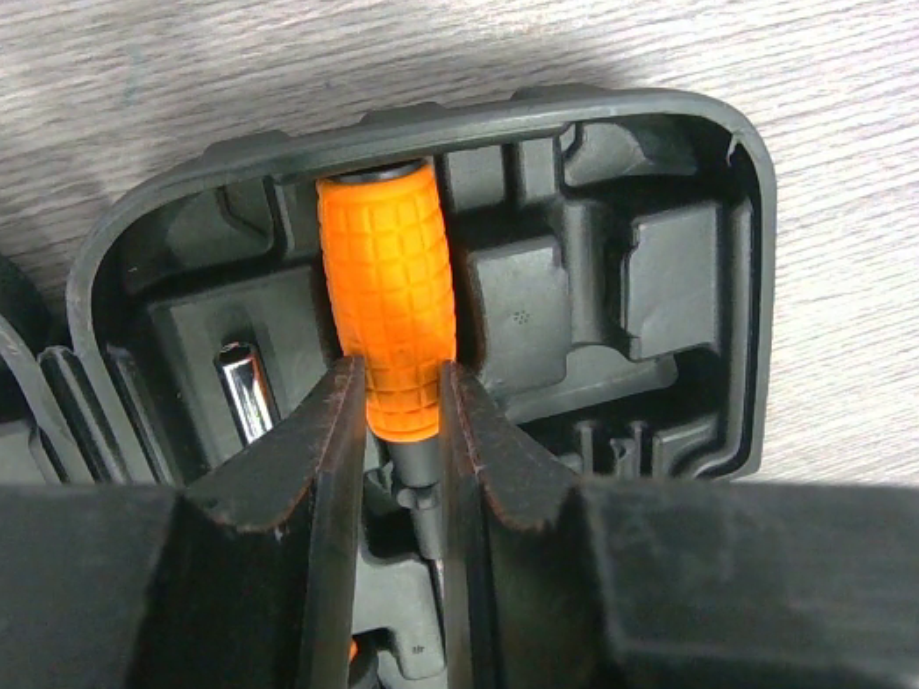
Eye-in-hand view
1. Tell me the along-axis distance from the gripper's tips to the orange handle near (384, 246). Tell me briefly.
0.4 inches ahead.
2. To get my fingers lined up with the orange handle near (384, 246), which way and how far do I move sideways? Tell me briefly.
Around 0.1 inches left.
